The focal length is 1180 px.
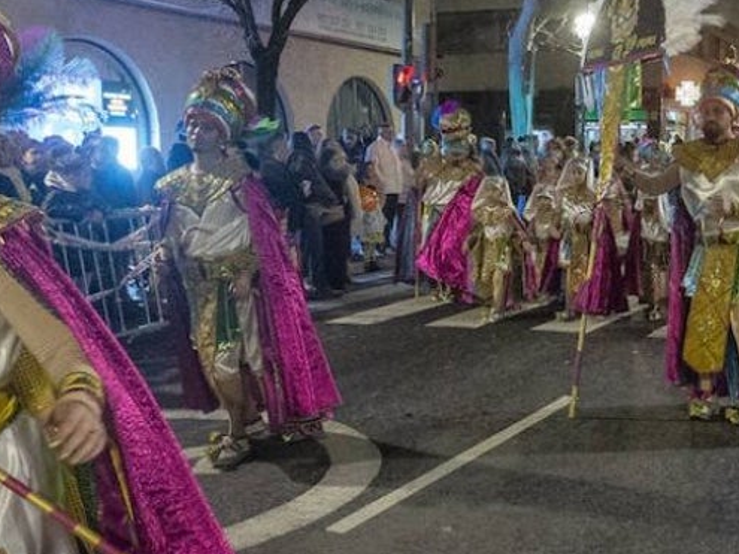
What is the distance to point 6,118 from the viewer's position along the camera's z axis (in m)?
14.2

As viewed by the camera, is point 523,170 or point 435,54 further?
point 435,54

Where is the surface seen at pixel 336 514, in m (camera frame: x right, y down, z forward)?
(-0.16, 1.14, 5.56)

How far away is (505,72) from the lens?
50.9 metres

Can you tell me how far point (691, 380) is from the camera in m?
7.53

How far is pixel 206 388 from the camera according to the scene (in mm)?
7228

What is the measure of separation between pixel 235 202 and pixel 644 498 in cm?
274

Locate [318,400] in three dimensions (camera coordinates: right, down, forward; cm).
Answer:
(-30, 74, 696)

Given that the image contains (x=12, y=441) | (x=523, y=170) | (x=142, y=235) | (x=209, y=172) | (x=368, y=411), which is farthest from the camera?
(x=523, y=170)

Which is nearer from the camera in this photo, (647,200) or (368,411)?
(368,411)

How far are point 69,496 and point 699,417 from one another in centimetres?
546

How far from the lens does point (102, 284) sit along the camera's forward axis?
37.8 feet

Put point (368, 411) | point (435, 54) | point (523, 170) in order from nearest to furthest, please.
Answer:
point (368, 411) < point (523, 170) < point (435, 54)

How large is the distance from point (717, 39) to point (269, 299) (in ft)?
159

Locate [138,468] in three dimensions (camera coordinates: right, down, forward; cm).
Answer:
(-52, 44, 266)

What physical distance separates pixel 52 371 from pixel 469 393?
6.14m

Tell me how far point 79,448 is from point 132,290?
947 centimetres

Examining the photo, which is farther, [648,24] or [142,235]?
[142,235]

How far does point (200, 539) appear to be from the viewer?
2708mm

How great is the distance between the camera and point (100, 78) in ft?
65.4

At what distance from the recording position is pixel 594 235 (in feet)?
27.6

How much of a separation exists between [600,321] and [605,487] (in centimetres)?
627

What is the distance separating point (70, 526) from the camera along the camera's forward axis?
245cm
